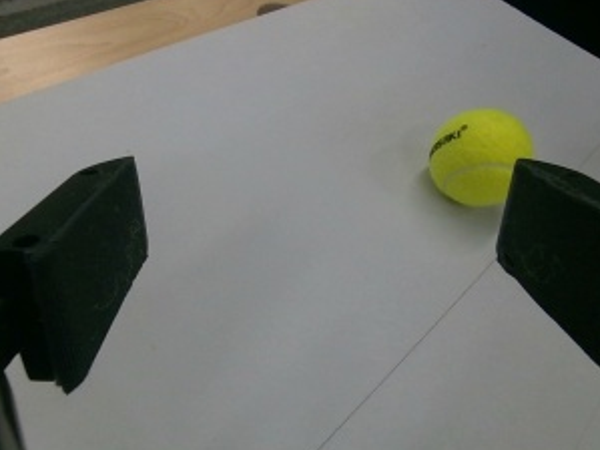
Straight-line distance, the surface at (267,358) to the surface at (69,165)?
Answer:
6.9 in
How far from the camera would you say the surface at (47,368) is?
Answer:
2.8 in
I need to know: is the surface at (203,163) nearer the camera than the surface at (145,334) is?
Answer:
No
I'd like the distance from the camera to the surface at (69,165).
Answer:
10.8 in
